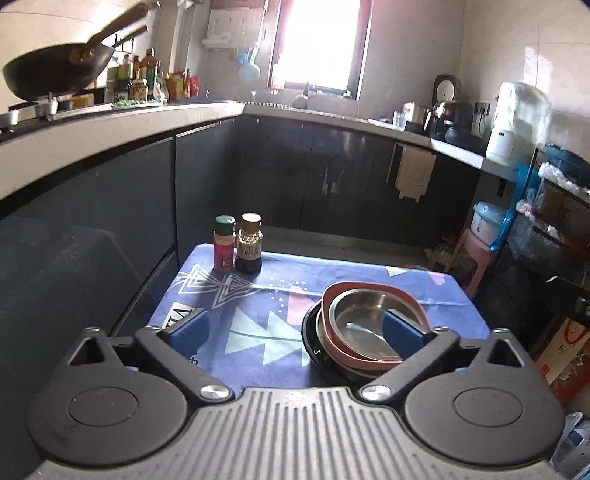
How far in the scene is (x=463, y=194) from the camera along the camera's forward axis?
147.7 centimetres

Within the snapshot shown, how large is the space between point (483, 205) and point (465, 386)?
1.32 metres

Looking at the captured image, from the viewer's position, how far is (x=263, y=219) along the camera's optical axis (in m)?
1.63

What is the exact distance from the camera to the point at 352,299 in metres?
0.36

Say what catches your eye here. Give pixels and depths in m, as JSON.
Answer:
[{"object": "black plate", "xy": [313, 342], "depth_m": 0.337}, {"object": "blue patterned tablecloth", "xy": [258, 325], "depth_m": 0.395}, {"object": "steel bowl", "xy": [363, 319], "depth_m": 0.364}, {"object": "pink dish", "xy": [334, 334], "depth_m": 0.308}, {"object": "pink stool", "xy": [476, 259], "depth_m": 1.034}]

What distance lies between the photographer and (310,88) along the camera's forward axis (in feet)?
5.83

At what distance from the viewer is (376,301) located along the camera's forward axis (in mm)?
370

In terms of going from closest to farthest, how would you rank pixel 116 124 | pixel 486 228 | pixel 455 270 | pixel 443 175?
pixel 116 124, pixel 486 228, pixel 455 270, pixel 443 175

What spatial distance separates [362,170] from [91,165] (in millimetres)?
1368

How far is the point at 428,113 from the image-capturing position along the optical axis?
4.766 feet

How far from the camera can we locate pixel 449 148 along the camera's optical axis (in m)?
1.16

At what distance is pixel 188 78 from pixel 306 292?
4.882 ft

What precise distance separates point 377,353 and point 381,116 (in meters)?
1.92

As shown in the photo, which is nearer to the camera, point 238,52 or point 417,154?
point 417,154

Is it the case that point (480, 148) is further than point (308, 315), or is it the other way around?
point (480, 148)

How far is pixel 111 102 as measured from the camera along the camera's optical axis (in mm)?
793

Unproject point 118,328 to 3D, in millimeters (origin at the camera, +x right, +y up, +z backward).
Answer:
(-358, -163, -461)

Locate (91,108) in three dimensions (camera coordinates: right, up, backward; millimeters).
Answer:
(-471, 321, -449)
